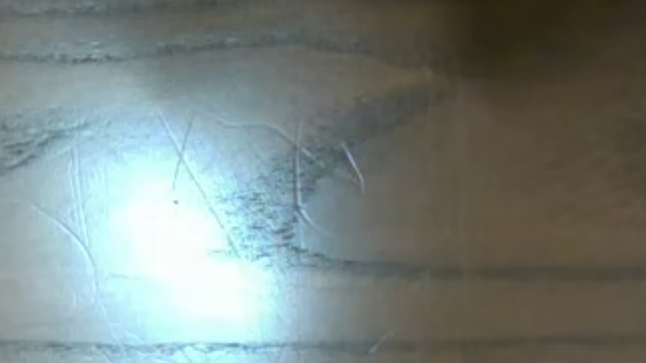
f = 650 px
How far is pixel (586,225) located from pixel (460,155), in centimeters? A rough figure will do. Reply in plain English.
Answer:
Going straight from pixel (586,225) to pixel (460,155) covers 4 centimeters.
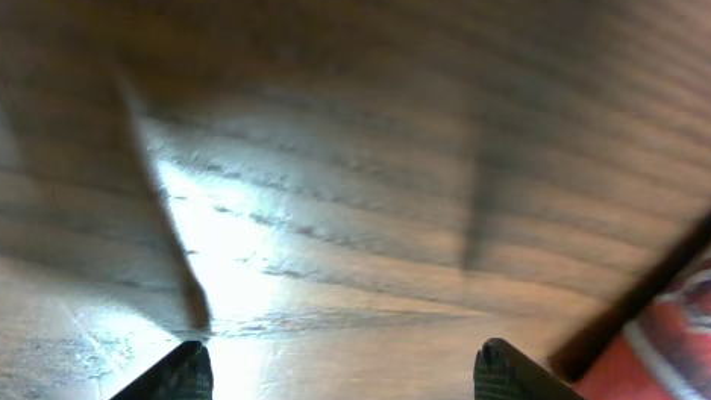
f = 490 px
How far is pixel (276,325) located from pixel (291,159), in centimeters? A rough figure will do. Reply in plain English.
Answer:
Going straight from pixel (276,325) to pixel (291,159) covers 4 centimeters.
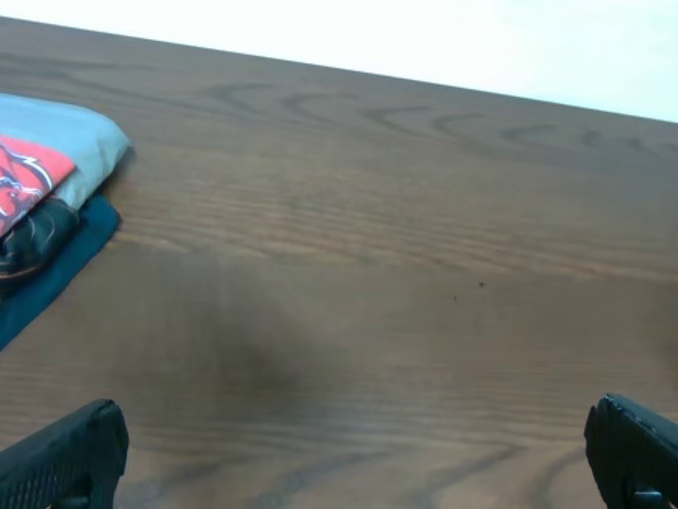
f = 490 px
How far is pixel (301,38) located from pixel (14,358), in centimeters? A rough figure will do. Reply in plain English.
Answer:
Going straight from pixel (301,38) to pixel (14,358) covers 51 centimeters.
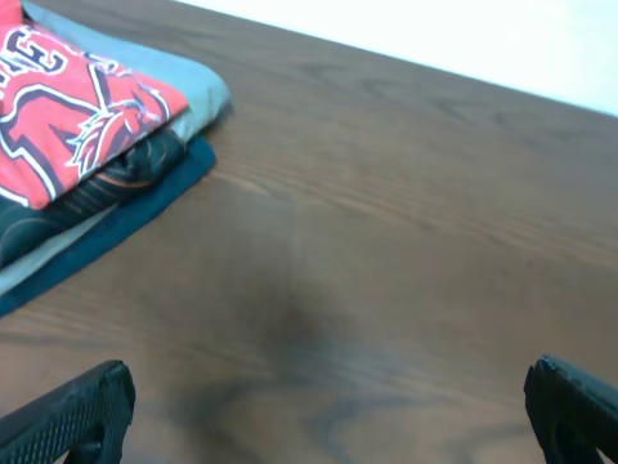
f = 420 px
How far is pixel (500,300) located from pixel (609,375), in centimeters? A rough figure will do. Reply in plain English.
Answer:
Going straight from pixel (500,300) to pixel (609,375) covers 12 centimeters.
